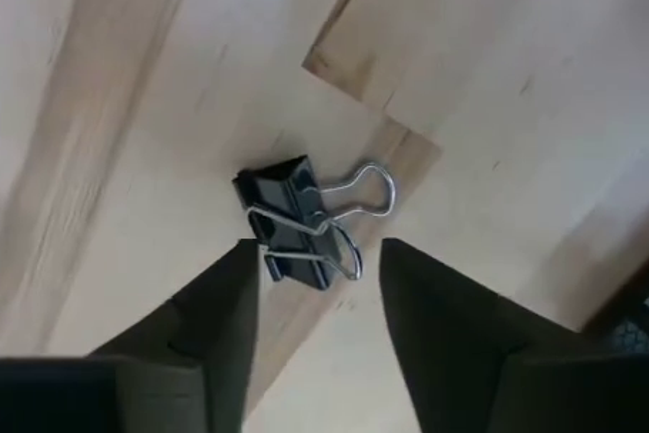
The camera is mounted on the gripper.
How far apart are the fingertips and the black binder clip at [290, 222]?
~2.7cm
